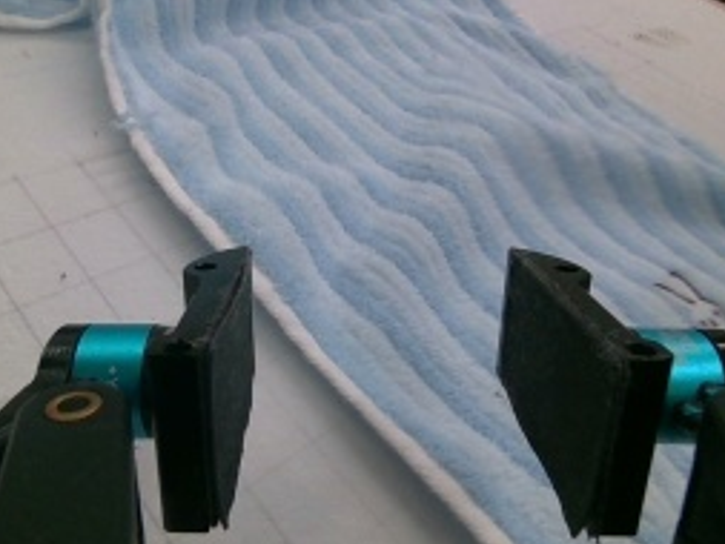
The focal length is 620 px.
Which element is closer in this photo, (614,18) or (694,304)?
(694,304)

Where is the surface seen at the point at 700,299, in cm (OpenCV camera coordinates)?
(11.7, 0.9, 22.5)

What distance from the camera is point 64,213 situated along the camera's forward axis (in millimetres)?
177

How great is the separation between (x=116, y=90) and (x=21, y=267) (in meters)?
0.079

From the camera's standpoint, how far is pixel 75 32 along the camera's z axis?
25.1cm

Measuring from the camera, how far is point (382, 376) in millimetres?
165

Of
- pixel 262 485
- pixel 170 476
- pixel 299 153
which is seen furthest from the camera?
pixel 299 153

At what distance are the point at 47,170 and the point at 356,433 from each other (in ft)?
0.414

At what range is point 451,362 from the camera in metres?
0.175

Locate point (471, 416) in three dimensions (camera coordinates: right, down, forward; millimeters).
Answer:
(28, 38, 164)

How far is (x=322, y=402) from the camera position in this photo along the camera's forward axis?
0.514 ft

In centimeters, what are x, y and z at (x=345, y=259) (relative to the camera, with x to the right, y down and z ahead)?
(-0.6, -0.4, 18.6)

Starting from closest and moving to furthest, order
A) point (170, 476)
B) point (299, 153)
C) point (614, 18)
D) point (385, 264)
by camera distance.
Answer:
1. point (170, 476)
2. point (385, 264)
3. point (299, 153)
4. point (614, 18)

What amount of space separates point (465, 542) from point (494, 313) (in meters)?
0.072

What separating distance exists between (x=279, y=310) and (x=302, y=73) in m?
0.130

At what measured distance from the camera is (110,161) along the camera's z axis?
199mm

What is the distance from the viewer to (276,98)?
24.1 cm

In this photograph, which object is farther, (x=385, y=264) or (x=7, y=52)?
(x=7, y=52)

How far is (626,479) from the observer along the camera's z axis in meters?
0.078

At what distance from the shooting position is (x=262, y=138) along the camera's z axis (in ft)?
0.725

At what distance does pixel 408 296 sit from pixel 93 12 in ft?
0.581

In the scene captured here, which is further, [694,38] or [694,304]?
[694,38]

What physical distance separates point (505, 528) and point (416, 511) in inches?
0.81
